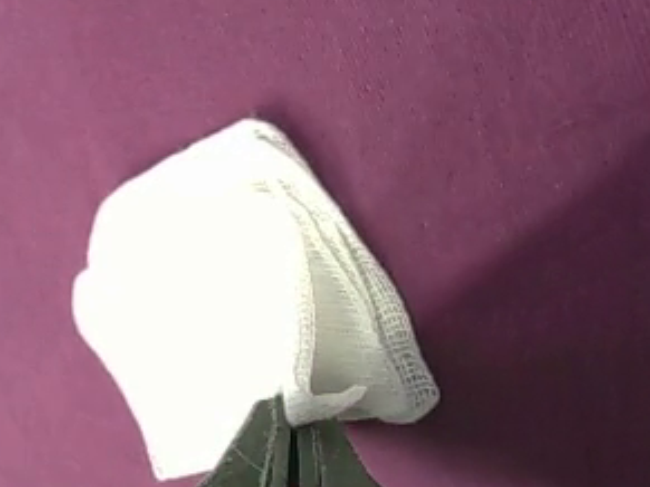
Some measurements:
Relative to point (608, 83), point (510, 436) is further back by 32 mm.
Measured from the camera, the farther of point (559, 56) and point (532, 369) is point (532, 369).
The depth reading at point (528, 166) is 100 mm.
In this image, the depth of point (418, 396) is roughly 130 mm.
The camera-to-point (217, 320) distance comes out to 147 mm.
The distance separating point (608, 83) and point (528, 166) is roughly 14 mm.
